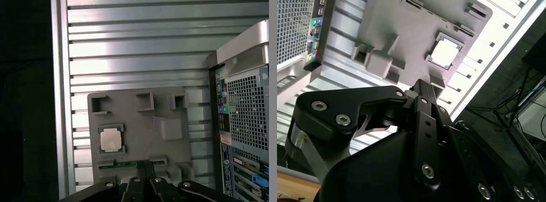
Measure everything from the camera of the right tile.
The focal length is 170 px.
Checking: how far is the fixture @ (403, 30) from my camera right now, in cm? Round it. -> 32 centimeters.
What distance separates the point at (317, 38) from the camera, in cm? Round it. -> 32 centimeters.
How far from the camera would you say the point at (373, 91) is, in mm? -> 106 millimeters.
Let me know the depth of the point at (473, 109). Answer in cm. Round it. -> 137 centimeters.
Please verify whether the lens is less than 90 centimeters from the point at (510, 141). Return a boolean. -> False
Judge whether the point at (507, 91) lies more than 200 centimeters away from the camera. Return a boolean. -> False
